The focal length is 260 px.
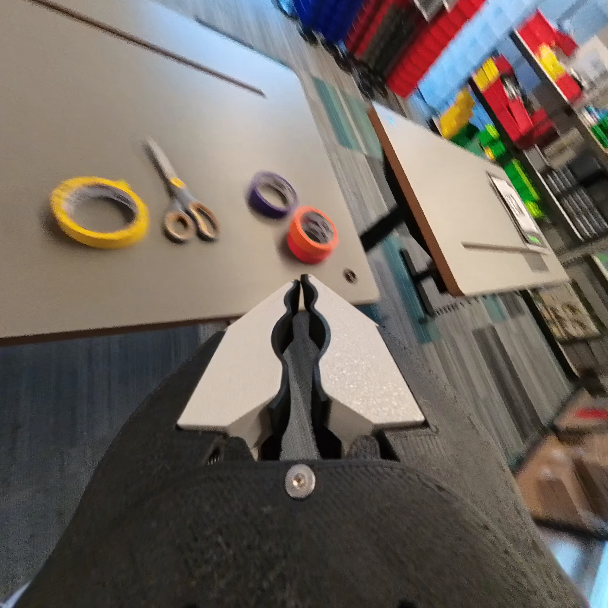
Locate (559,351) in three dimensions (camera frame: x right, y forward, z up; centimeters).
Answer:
(288.3, 287.6, -53.7)

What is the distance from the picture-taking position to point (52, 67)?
1.323 ft

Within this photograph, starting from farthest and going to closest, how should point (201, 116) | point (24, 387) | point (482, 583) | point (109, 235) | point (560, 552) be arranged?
point (560, 552) → point (24, 387) → point (201, 116) → point (109, 235) → point (482, 583)

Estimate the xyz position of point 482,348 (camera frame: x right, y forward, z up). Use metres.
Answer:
(1.545, 2.209, -0.383)

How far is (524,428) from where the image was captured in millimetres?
2060

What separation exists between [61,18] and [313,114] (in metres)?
2.234

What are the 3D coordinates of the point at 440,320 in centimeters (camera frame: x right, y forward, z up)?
(109.3, 204.0, -13.3)

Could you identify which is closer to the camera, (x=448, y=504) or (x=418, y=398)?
(x=448, y=504)

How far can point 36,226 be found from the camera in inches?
12.47

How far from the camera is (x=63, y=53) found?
42.1 cm

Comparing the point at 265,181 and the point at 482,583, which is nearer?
the point at 482,583

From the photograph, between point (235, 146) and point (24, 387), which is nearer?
point (235, 146)

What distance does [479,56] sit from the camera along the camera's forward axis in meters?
3.556

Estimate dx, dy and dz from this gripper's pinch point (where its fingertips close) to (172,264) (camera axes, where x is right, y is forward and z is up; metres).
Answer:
(-0.197, 0.230, 0.047)

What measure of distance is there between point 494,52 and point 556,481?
15.970 ft

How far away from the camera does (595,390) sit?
8.974 feet

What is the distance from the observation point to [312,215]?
20.48 inches

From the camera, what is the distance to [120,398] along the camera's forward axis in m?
0.888

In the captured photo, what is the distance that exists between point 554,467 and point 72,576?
268.9 cm

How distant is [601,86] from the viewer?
2550mm

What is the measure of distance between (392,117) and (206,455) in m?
1.228

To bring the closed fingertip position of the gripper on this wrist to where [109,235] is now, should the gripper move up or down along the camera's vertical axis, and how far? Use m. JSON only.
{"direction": "up", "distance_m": 0.076}

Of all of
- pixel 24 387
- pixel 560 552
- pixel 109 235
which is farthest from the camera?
pixel 560 552

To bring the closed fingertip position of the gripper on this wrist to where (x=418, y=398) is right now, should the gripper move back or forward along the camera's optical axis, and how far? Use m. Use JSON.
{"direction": "back", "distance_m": 0.083}

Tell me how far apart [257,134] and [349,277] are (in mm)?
398

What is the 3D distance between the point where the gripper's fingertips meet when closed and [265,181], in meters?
0.453

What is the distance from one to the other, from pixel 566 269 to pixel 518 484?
2.893m
